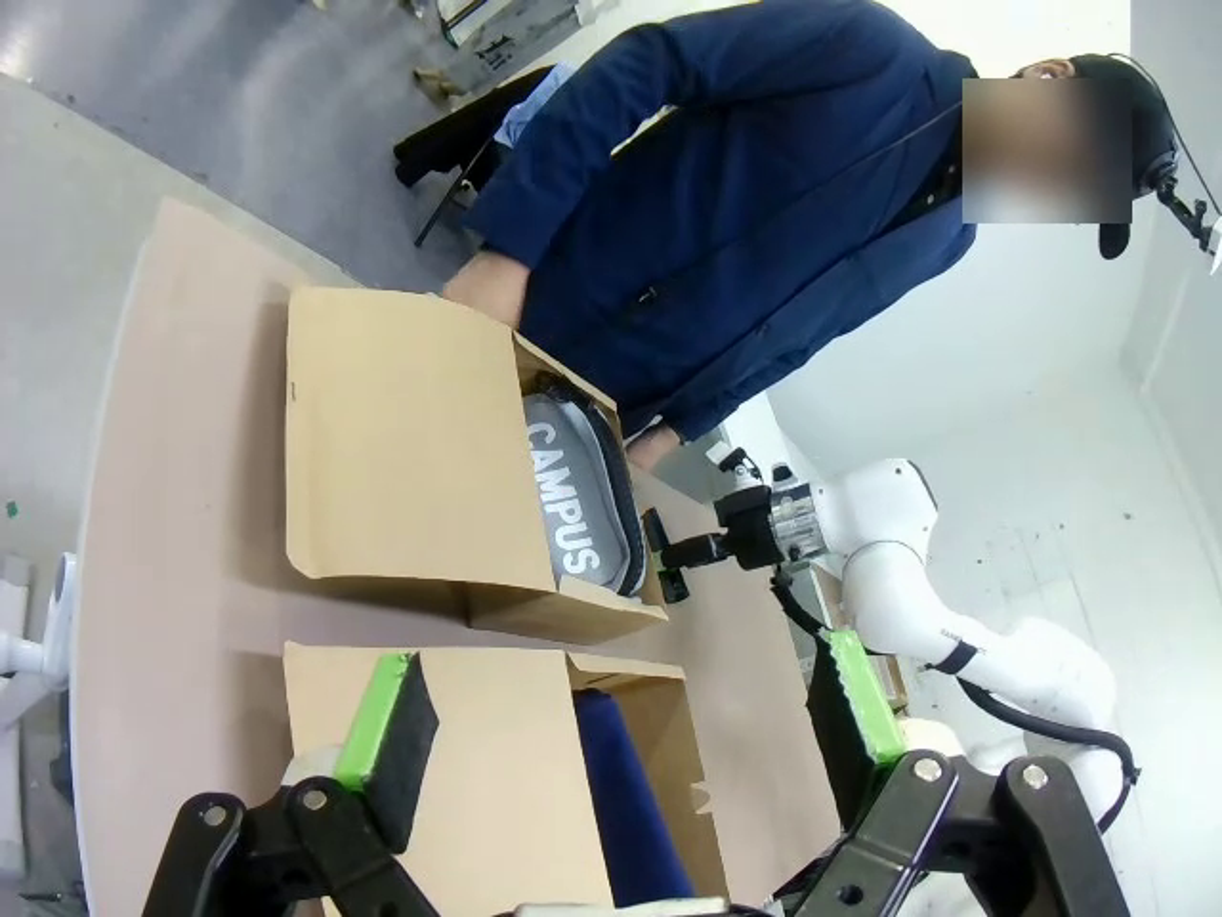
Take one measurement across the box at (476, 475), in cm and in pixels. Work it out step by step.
Real size ≈ 24.2 cm
Edges: (469, 622), (484, 317)
Size in the image = √((484 − 469)² + (622 − 317)²) = 305 px
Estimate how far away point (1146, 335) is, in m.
2.822
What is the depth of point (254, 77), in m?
1.656
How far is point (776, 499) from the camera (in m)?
0.759
